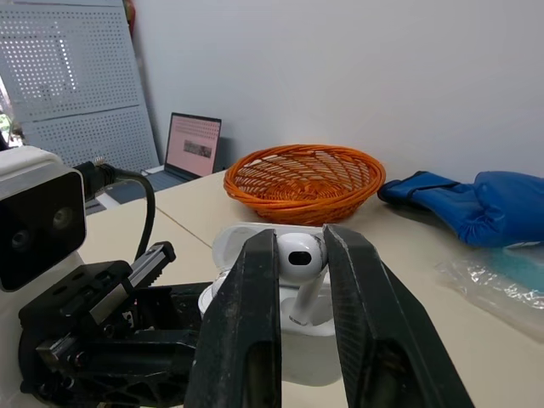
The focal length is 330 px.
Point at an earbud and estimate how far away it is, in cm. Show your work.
Position in the image: (303, 252)
Endpoints: (300, 233), (304, 282)
Apparent size = √((304 − 300)² + (282 − 233)²) = 49 px
Actual size ≈ 1.4 cm
Depth = focal length × actual size ÷ apparent size = 330 × 1.4 ÷ 49 = 9.4 cm
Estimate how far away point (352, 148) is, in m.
0.688
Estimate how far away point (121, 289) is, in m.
0.142
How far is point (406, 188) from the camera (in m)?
0.531
